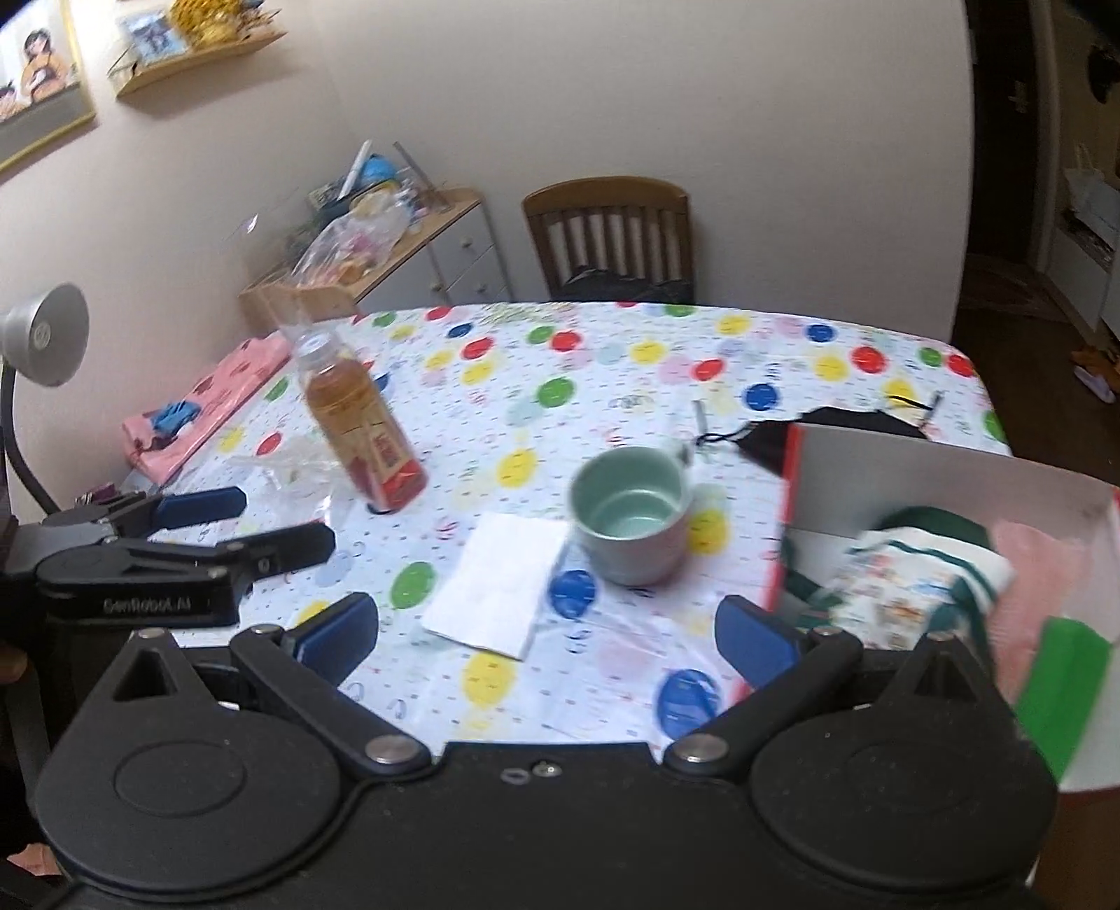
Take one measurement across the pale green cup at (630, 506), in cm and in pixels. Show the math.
Physical span: about 10.0 cm
Endpoints: (630, 446), (630, 586)
Span in the image = 586 - 446 = 140 px
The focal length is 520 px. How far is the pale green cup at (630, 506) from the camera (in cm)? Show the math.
Depth = focal length * physical span / span in the image = 520 * 10.0 / 140 = 37.1 cm
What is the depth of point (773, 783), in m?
0.051
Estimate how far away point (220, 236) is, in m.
0.879
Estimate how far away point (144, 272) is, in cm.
72.5
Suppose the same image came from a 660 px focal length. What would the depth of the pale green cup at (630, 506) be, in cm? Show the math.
Depth = focal length * physical span / span in the image = 660 * 10.0 / 140 = 47.1 cm
